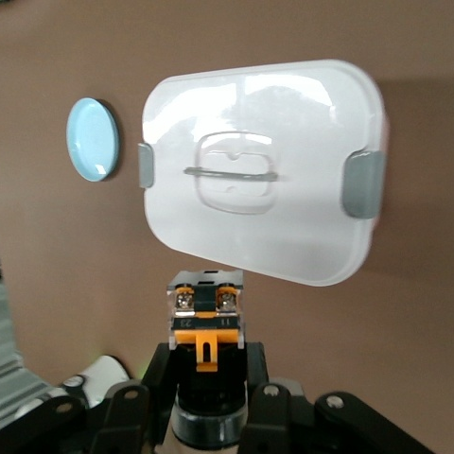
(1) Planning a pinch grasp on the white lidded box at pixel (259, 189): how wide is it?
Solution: 0.242 m
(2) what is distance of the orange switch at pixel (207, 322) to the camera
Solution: 0.140 m
